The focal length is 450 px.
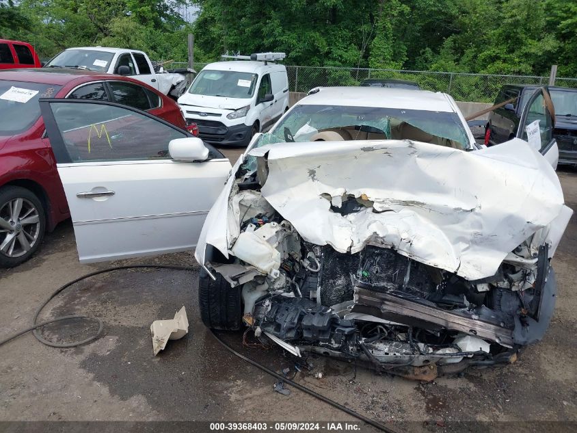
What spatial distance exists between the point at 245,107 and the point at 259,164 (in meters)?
6.86

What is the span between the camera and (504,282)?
2898 mm

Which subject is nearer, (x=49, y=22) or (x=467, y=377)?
(x=467, y=377)

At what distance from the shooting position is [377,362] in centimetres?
275

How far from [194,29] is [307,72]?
821 centimetres

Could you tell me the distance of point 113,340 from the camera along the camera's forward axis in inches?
131

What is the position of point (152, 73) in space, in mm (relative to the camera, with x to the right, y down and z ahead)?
(-3315, -3490, 11021)

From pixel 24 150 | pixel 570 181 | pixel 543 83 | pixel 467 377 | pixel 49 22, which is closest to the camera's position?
pixel 467 377

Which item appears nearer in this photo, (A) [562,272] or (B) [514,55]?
(A) [562,272]

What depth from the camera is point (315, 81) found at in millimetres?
16079

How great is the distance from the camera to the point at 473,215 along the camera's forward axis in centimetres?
284

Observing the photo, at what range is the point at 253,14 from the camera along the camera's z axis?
649 inches

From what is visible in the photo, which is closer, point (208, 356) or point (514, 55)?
point (208, 356)

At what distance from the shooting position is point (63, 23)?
2243 centimetres

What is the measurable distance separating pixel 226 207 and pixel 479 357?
1877 millimetres

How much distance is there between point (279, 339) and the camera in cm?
286

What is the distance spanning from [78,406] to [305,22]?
1618 cm

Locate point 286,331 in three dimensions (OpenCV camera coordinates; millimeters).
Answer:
(-15, 707, 2779)

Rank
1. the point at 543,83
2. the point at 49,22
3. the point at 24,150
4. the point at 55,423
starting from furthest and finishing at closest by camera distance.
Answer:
the point at 49,22 → the point at 543,83 → the point at 24,150 → the point at 55,423

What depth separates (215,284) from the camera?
9.98ft

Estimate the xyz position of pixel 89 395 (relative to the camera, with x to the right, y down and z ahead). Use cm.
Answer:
(-124, 111, 280)

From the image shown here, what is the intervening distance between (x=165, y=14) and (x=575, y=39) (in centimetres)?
1958

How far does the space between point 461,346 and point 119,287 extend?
2894mm
